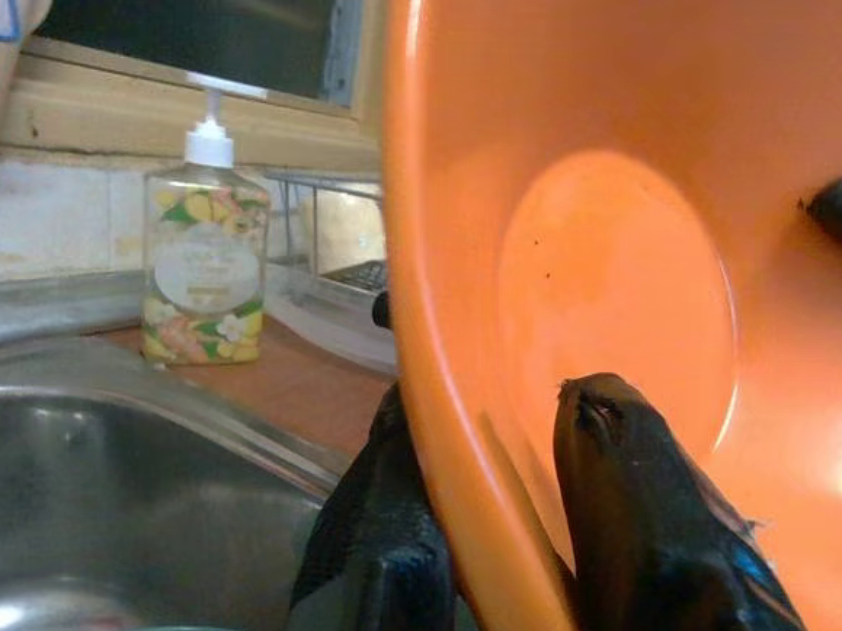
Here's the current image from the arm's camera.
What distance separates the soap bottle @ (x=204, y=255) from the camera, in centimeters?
37.1 centimeters
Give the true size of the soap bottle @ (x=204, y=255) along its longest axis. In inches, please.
6.4 inches
